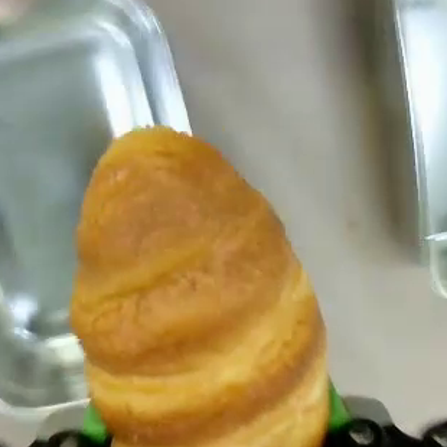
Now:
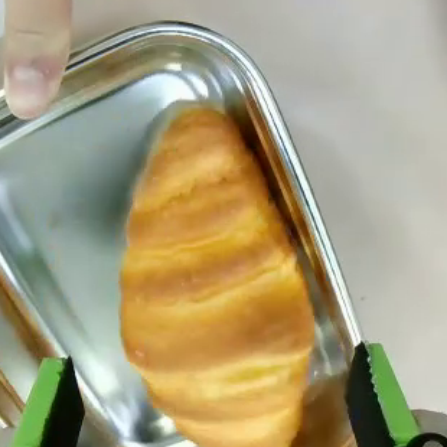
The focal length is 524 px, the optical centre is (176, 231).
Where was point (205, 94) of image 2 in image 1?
[126, 52]
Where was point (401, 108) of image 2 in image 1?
[274, 91]
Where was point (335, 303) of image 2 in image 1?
hidden
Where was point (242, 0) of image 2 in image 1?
out of view
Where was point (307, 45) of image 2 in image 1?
[209, 31]
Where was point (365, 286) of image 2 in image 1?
hidden
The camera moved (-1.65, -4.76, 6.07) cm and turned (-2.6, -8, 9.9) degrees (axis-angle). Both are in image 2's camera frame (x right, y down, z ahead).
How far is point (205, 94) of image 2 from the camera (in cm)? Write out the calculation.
Match in image 1: (126, 52)
Lens distortion: too large to triangulate
Depth: about 18.5 cm
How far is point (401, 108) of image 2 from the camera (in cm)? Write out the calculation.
Match in image 1: (274, 91)
Lens distortion: too large to triangulate
Depth: about 19.2 cm
